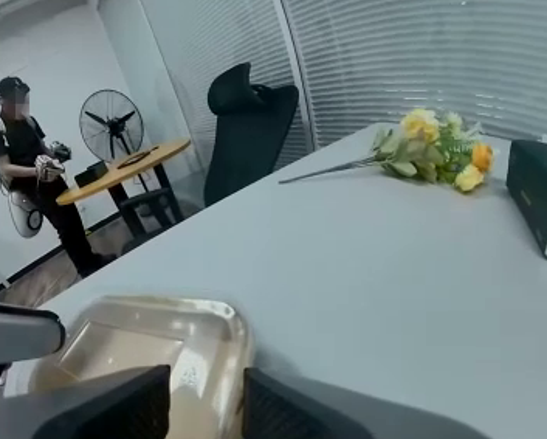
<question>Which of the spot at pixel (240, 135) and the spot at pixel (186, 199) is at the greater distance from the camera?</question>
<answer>the spot at pixel (186, 199)</answer>
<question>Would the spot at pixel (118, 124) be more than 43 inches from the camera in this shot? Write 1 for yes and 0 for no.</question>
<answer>1</answer>
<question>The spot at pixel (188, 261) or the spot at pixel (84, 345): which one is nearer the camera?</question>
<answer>the spot at pixel (84, 345)</answer>
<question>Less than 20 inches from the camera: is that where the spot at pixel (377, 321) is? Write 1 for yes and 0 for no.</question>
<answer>1</answer>
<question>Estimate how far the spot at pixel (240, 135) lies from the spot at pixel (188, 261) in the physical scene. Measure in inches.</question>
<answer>about 28.4 inches</answer>
